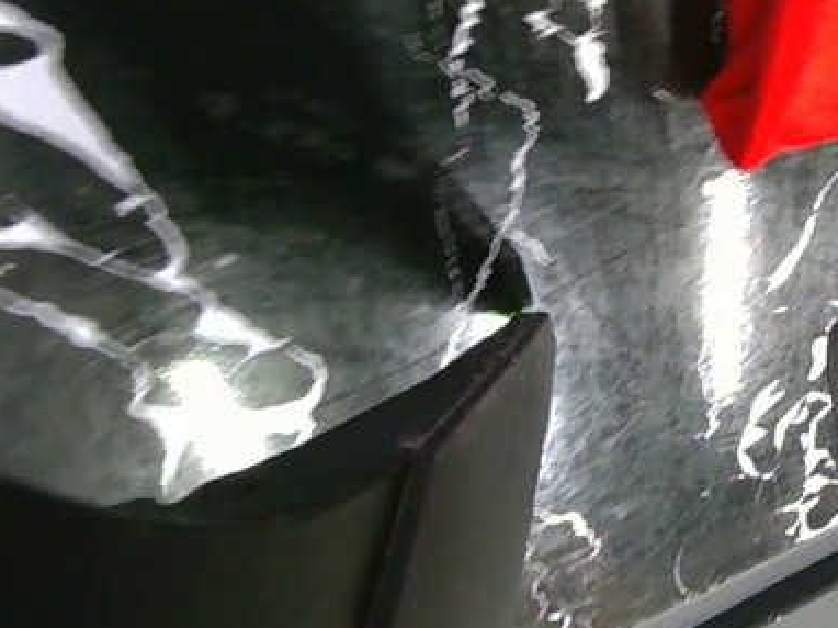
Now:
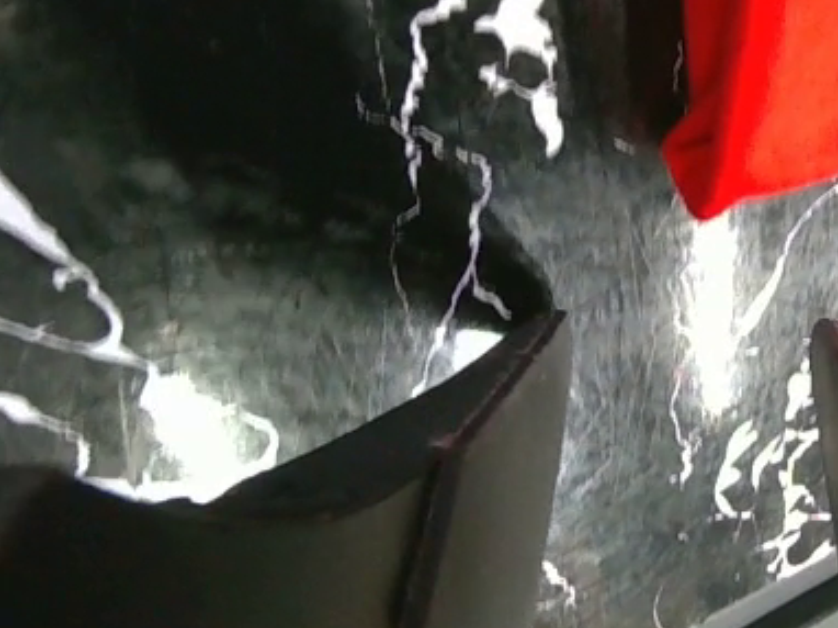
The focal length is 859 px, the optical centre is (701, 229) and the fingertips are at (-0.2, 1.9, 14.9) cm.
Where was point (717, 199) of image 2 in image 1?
[755, 149]
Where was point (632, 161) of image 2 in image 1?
[672, 110]
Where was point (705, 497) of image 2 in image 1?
[728, 455]
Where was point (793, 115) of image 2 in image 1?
[832, 66]
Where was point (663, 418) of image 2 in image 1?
[691, 373]
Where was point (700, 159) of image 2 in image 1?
[740, 108]
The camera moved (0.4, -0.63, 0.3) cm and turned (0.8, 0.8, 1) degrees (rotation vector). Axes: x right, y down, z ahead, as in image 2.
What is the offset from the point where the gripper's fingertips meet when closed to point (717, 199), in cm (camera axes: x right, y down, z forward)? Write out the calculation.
Match in image 1: (755, 149)
Lens distortion: small
Corrected for the turn = (755, 149) rotated by (-0.8, -0.8, -1) degrees = (742, 160)
Parallax in y = 160 − 199 = -39 px
Pixels from centre = 160 − 229 = -69 px
Depth = (focal length × move down − pixels from centre × move ahead) ÷ parallax = (859 × (-0.63) − (-69) × 0.3) ÷ (-39) = (-541.17 − (-20.7)) ÷ (-39) = -520.47 ÷ (-39) = 13.3 cm
Right of the camera = (x − centre x) × depth ÷ focal length = (717 − 701) × 13.3 ÷ 859 = 0.2 cm
Down from the camera = (y − centre y) × depth ÷ focal length = (199 − 229) × 13.3 ÷ 859 = -0.5 cm
From the fingertips = (right, down, depth) − fingertips = (0.2, -0.5, 13.3) − (-0.2, 1.9, 14.9) = (0.4, -2.4, -1.6) cm
Would closing now pinch that exact spot? no
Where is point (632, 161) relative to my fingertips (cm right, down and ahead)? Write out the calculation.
Match in image 1: (672, 110)
Lens distortion: small
Corrected for the turn = (672, 110) rotated by (-0.8, -0.8, -1) degrees = (658, 123)
Parallax in y = 123 − 161 = -38 px
Pixels from centre = 123 − 229 = -106 px
Depth = (focal length × move down − pixels from centre × move ahead) ÷ parallax = (859 × (-0.63) − (-106) × 0.3) ÷ (-38) = (-541.17 − (-31.8)) ÷ (-38) = -509.37 ÷ (-38) = 13.4 cm
Right of the camera = (x − centre x) × depth ÷ focal length = (632 − 701) × 13.4 ÷ 859 = -1.1 cm
Down from the camera = (y − centre y) × depth ÷ focal length = (161 − 229) × 13.4 ÷ 859 = -1.1 cm
From the fingertips = (right, down, depth) − fingertips = (-1.1, -1.1, 13.4) − (-0.2, 1.9, 14.9) = (-0.9, -3.0, -1.5) cm
Would closing now pinch that exact spot? no
